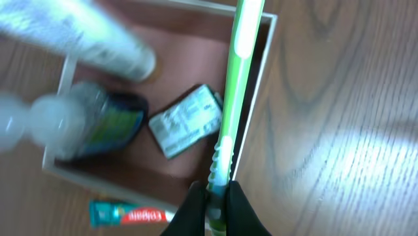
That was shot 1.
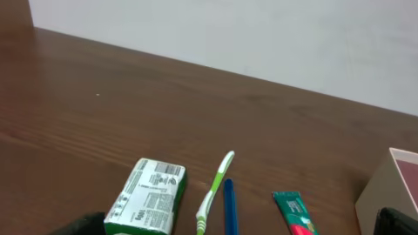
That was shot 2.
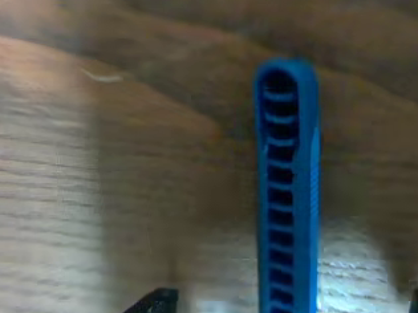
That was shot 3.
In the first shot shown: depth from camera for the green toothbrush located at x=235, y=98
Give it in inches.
3.5 inches.
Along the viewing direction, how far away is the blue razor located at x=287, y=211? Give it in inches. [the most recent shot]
3.6 inches.
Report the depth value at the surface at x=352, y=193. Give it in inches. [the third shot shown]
3.6 inches.
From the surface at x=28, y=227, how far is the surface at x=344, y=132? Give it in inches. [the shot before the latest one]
17.9 inches.
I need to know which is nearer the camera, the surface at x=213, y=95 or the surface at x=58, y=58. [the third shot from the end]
The surface at x=213, y=95.
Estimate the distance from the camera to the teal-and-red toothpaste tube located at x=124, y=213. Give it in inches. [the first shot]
11.1 inches.
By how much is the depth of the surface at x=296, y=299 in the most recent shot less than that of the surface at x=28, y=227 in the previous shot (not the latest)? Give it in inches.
6.7 inches.
